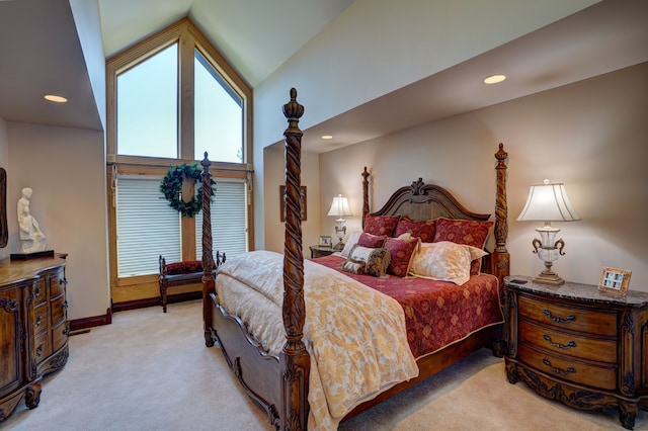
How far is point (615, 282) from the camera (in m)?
2.156
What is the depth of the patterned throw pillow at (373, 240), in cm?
327.9
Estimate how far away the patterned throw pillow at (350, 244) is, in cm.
368.8
